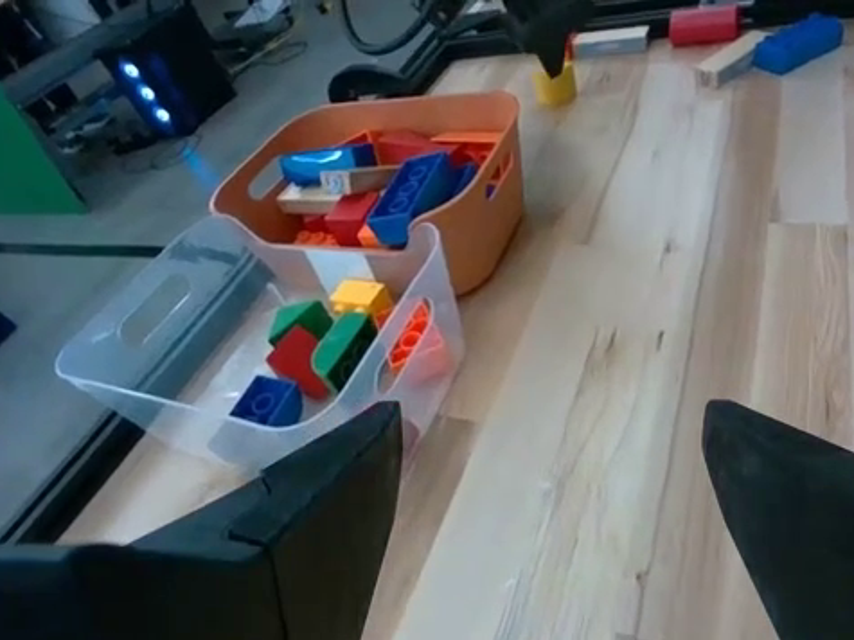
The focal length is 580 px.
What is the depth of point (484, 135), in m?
0.412
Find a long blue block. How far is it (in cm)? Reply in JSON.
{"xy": [302, 164], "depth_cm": 43.7}
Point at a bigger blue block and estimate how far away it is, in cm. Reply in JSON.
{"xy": [270, 405], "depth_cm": 33.1}
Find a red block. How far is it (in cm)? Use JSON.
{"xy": [290, 358], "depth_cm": 35.0}
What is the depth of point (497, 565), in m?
0.263
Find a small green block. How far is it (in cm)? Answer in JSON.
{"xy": [342, 347], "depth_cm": 33.4}
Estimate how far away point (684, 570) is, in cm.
24.2
